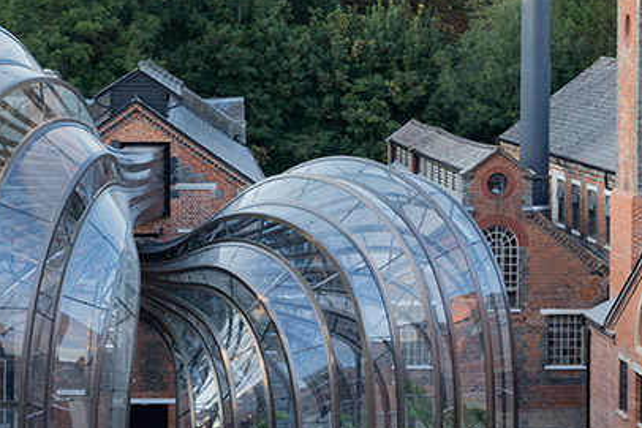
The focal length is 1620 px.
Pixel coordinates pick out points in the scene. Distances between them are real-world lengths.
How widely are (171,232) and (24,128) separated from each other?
13.4 m

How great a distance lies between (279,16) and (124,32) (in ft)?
25.6

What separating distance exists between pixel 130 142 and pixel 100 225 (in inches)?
507

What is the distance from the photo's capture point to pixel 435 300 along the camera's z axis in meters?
27.2

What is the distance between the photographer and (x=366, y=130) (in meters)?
60.6

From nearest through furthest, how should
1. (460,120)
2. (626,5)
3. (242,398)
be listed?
(242,398) < (626,5) < (460,120)

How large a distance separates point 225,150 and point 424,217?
1542 cm

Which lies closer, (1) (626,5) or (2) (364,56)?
(1) (626,5)

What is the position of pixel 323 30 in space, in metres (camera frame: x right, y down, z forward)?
(0.08, -6.91, 61.47)

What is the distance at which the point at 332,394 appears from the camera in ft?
85.7

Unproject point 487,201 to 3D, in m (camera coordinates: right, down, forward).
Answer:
(4.27, -0.32, 42.11)

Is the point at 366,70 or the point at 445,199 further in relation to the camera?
the point at 366,70

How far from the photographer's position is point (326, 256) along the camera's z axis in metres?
27.3

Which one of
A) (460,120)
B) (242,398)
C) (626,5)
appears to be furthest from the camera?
(460,120)

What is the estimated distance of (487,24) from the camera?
6164 cm

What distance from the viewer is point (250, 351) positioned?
2713 cm

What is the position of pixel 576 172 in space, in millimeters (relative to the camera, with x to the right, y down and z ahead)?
(7386, -1187, 47706)

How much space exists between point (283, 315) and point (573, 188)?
22.8 metres

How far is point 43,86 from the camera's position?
85.2ft

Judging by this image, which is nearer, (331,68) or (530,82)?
(530,82)

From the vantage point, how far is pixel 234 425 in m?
26.5

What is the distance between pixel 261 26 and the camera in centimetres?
6152

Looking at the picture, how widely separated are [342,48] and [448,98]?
4.37 m
